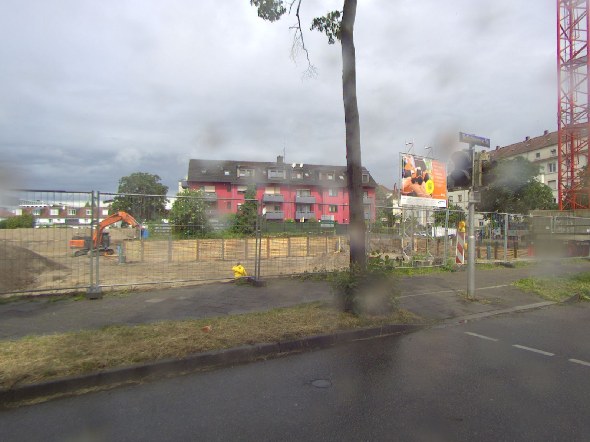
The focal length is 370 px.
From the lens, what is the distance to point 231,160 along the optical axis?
66793mm

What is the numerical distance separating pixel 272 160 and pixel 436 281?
61158mm

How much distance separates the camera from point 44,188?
670 centimetres

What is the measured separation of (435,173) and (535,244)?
16779 mm

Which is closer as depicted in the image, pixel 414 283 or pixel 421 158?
pixel 414 283

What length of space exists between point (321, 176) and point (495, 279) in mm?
58110

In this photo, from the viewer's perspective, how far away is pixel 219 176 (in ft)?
200

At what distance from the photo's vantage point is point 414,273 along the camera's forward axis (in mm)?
10650

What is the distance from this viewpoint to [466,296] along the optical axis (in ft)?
25.2

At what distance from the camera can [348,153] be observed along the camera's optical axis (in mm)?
6219

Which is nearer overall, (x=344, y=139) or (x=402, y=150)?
(x=344, y=139)

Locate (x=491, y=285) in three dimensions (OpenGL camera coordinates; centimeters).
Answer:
(485, -152, -895)

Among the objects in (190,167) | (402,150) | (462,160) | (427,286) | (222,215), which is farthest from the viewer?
(190,167)

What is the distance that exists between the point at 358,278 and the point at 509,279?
5.91m

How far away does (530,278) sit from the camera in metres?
9.70

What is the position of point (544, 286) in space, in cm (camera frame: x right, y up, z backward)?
(608, -154, -880)

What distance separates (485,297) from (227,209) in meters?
56.5

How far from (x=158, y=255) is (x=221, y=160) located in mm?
29028

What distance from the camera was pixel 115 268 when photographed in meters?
31.7

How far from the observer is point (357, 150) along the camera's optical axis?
6331mm

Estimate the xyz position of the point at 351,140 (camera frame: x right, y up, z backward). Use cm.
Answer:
(97, 133, -627)

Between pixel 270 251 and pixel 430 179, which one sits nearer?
pixel 430 179

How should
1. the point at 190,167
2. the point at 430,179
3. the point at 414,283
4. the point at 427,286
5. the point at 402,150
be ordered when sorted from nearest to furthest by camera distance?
1. the point at 427,286
2. the point at 414,283
3. the point at 402,150
4. the point at 430,179
5. the point at 190,167
